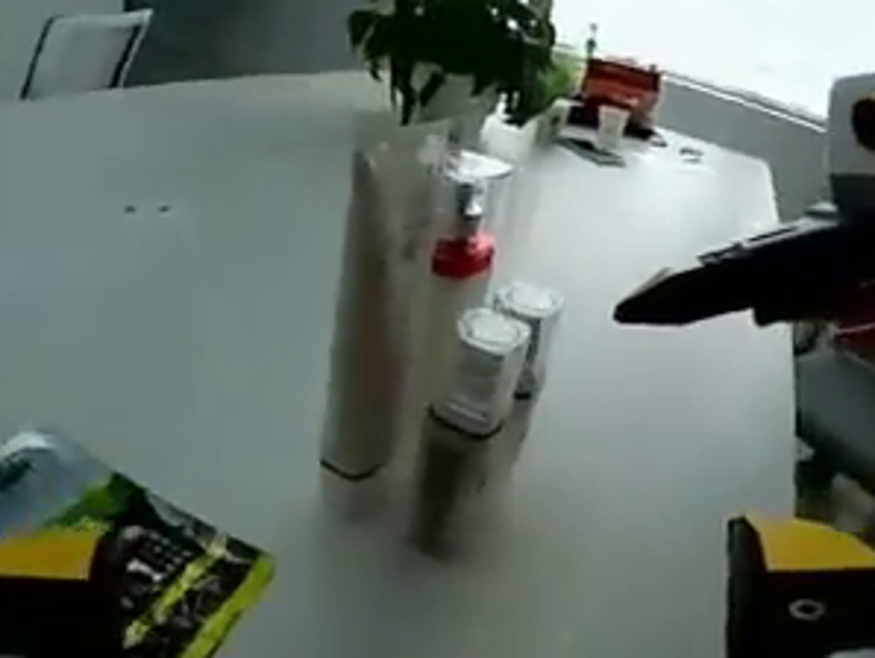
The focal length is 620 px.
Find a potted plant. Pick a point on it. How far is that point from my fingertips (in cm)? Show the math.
Where the fingertips would meet: at (413, 485), depth ≈ 12.4 cm
Potted plant: at (462, 42), depth ≈ 96.4 cm
Ahead = object depth - fingertip depth = 96.4 - 12.4 = 84.0 cm
Right of the fingertips ≈ 6.2 cm
Down from the fingertips ≈ -38.0 cm
Distance = √(ahead² + right² + down²) = √(84.0² + 6.2² + (-38.0)²) = 92.4 cm
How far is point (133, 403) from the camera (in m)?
0.324
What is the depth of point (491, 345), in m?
0.228
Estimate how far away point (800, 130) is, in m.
2.048
